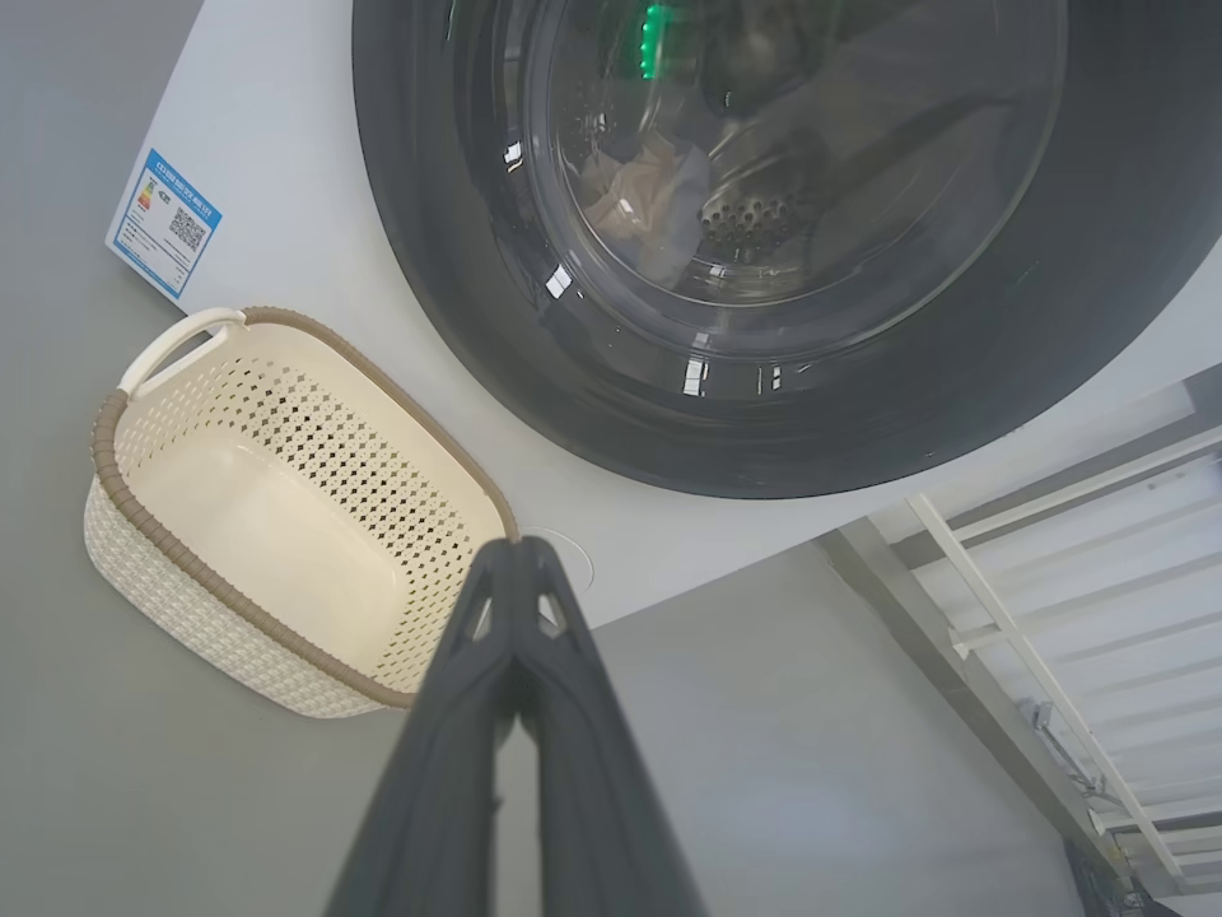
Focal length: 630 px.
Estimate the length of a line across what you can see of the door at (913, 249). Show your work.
Actual size ≈ 44.0 cm
Endpoints: (392, 249), (1208, 249)
Apparent size = 1208 − 392 = 816 px
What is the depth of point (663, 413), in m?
0.425
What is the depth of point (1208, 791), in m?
1.415
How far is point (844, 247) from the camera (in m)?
0.382
